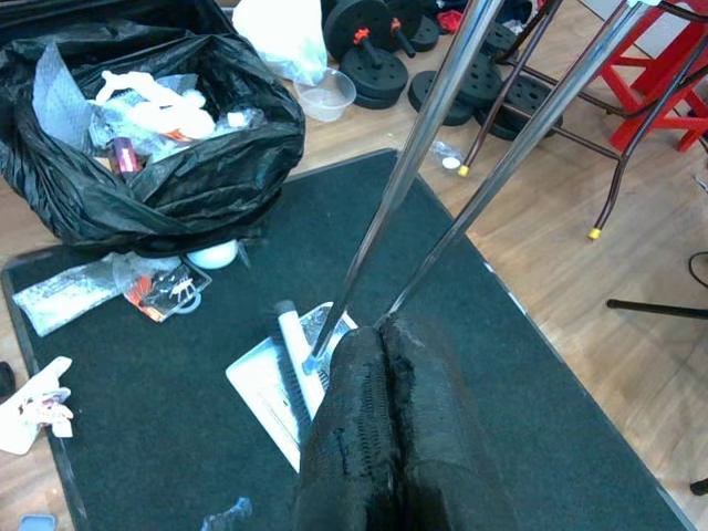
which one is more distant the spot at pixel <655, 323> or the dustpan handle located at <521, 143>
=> The spot at pixel <655, 323>.
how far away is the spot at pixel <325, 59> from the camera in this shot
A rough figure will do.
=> Around 1209 mm.
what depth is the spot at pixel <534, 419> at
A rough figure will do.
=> Around 894 mm.
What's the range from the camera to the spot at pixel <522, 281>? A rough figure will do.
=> Around 1076 mm.
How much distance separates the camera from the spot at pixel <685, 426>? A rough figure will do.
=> Around 982 mm.
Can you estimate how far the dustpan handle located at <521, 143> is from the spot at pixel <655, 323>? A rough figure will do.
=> Around 991 mm.
